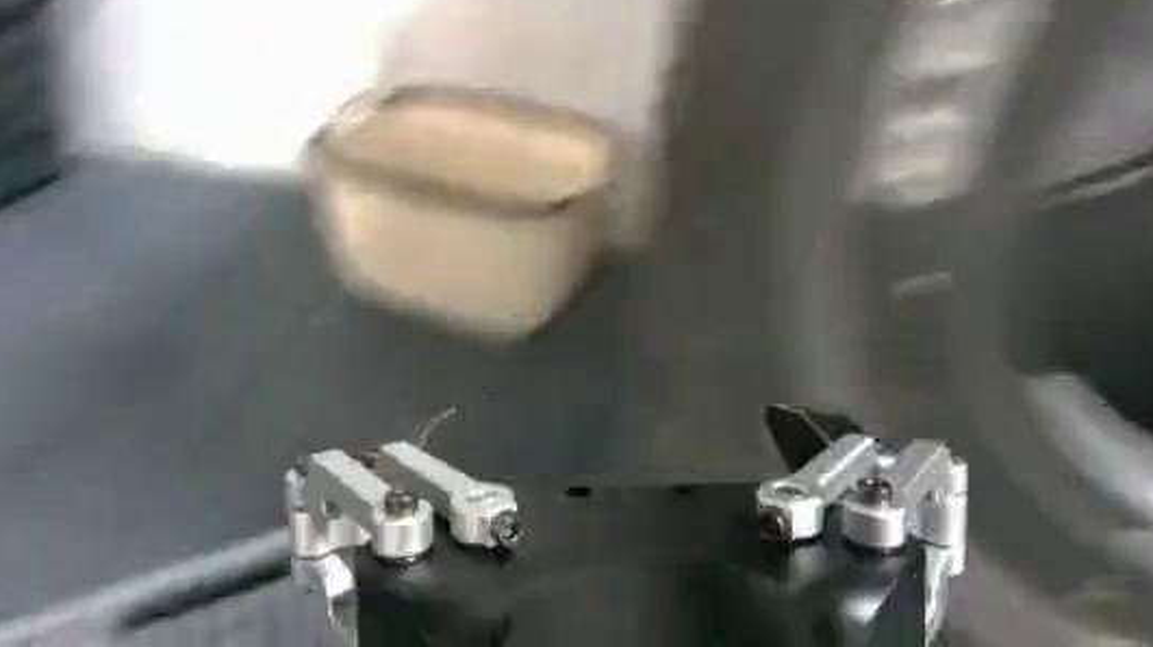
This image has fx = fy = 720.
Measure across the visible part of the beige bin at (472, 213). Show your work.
True size: about 36.6 cm
Edge pixels: (425, 314), (480, 93)
Size in pixels = sqrt((480 - 425)^2 + (314 - 93)^2) = 228 px
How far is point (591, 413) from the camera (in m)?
0.922
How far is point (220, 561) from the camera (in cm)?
43.7
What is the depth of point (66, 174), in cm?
122.3
